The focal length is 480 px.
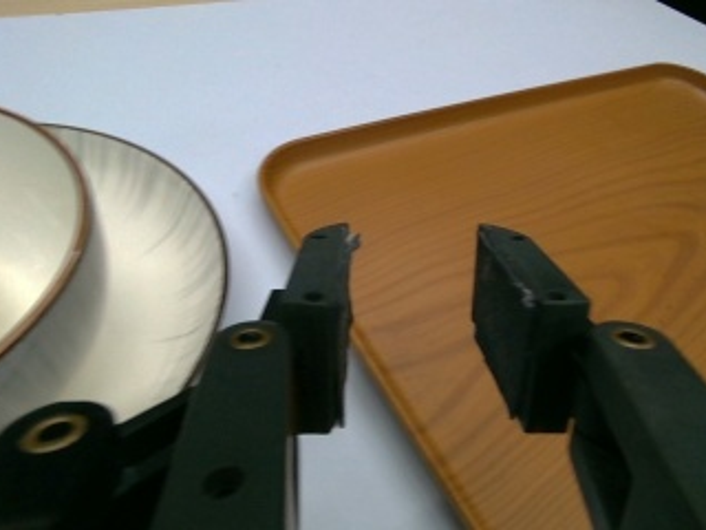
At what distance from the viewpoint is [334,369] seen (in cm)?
8.0

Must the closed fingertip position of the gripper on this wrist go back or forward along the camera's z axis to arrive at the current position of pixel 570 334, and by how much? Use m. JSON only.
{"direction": "back", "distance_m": 0.034}

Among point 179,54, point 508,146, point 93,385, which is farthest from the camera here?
point 179,54

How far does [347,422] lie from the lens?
16.7 centimetres

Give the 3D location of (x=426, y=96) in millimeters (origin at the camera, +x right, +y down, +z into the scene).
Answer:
(50, -112, 316)

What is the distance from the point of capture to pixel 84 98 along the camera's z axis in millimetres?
271

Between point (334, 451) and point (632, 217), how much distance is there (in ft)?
0.672

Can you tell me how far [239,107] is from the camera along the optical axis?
0.284m

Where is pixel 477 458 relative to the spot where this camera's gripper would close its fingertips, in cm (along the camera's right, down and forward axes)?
(2.5, 6.3, 4.8)

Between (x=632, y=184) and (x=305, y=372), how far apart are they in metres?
0.268

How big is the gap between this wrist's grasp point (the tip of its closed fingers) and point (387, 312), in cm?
8.7

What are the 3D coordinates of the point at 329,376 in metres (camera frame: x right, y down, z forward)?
(-0.004, 0.019, 0.080)

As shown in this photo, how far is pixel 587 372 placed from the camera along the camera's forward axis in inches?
2.84

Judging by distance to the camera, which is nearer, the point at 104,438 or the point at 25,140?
the point at 104,438

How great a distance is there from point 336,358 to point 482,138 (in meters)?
0.241

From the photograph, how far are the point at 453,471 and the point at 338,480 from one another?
0.038 meters

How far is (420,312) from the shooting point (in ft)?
0.648

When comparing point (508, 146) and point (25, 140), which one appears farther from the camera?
point (508, 146)

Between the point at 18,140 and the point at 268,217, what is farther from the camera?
the point at 268,217

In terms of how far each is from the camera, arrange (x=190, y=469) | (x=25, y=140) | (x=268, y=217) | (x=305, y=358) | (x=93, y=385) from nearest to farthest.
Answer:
(x=190, y=469)
(x=305, y=358)
(x=25, y=140)
(x=93, y=385)
(x=268, y=217)

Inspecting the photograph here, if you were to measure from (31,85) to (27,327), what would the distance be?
22.9 cm

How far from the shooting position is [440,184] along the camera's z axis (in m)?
0.254

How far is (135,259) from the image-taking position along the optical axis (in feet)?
0.655

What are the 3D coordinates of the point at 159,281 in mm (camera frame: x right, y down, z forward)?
(-75, 6, 192)

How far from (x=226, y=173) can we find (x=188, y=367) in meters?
0.119

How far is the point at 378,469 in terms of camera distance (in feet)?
0.514

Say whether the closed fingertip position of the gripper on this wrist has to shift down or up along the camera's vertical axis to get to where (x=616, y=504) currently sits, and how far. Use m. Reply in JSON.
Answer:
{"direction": "down", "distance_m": 0.031}
